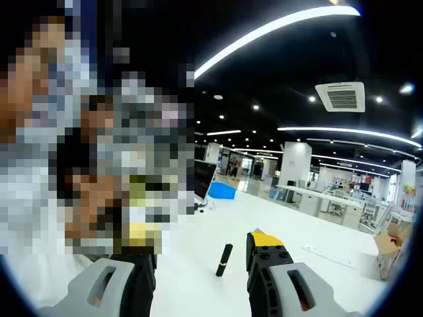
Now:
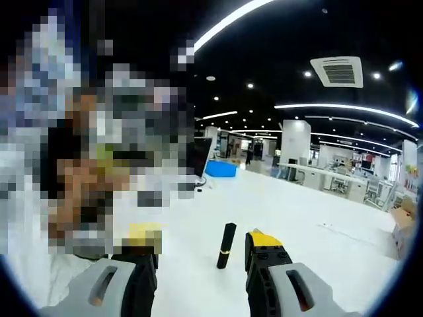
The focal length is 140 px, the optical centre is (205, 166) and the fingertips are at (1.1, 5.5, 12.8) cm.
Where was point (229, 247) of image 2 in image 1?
[226, 261]
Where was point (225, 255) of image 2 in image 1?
[223, 266]
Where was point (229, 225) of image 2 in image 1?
[227, 245]
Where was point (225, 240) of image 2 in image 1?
[224, 255]
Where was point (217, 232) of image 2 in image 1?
[216, 249]
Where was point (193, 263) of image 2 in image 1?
[197, 271]
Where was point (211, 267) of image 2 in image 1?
[210, 275]
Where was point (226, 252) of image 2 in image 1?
[224, 264]
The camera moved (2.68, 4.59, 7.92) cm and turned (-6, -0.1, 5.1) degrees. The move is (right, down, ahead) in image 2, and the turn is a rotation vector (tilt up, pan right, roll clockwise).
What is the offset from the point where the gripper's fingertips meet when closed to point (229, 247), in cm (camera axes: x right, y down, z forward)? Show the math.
Match in image 1: (226, 261)
Lens distortion: too large to triangulate
Estimated depth ≈ 19.3 cm
Right of the camera ≈ 3.9 cm
Down from the camera ≈ 13.0 cm
Offset = (right, down, depth) - fingertips = (3.9, 13.0, 19.3) - (1.1, 5.5, 12.8) = (2.8, 7.5, 6.5) cm
Between the fingers? no
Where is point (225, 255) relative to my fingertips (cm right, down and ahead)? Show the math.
Match in image 1: (223, 266)
Lens distortion: too large to triangulate
Estimated depth ≈ 19.6 cm
Right of the camera ≈ 3.4 cm
Down from the camera ≈ 14.8 cm
Offset = (right, down, depth) - fingertips = (3.4, 14.8, 19.6) - (1.1, 5.5, 12.8) = (2.3, 9.3, 6.8) cm
Between the fingers? no
